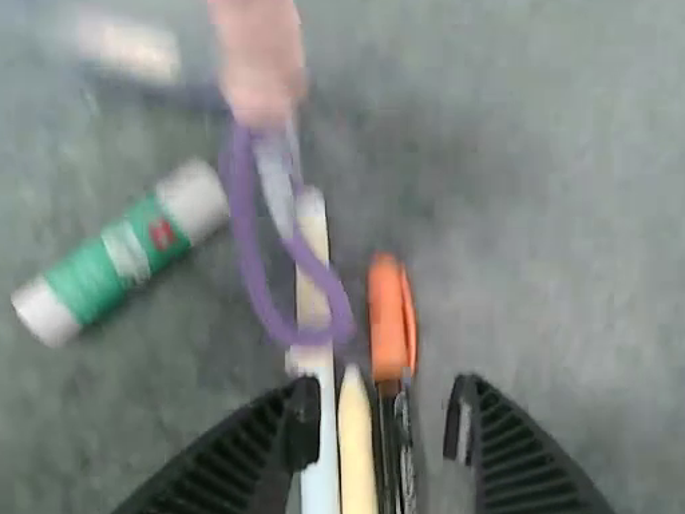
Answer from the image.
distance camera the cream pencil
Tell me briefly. The depth of the cream pencil is 7.6in.
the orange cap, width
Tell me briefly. To grasp the orange cap, the gripper must open about 0.7in.
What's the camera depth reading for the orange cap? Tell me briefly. In camera coordinates, the orange cap has a depth of 8.4in.
